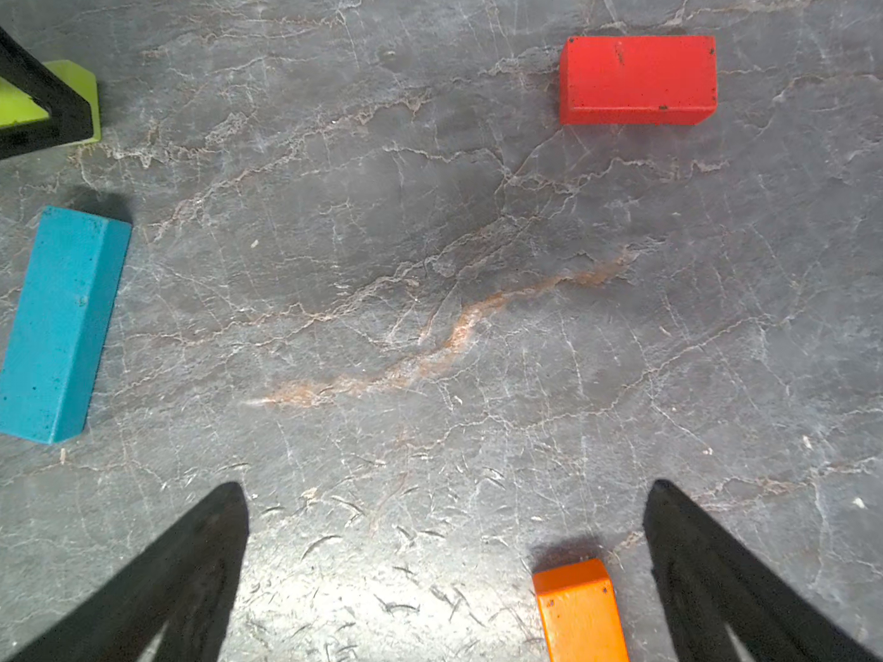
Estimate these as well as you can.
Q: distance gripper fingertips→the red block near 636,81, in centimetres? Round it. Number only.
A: 17
